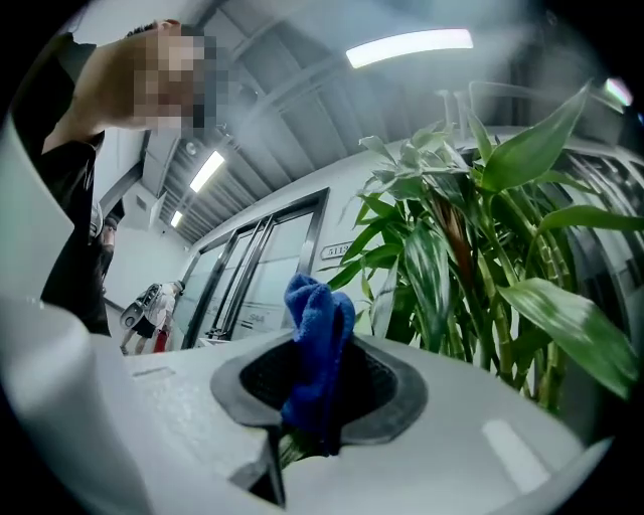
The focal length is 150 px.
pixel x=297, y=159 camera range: 6.4 feet.
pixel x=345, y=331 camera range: 0.3 feet.
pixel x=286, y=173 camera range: 7.1 feet.
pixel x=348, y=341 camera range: 0.3 feet.
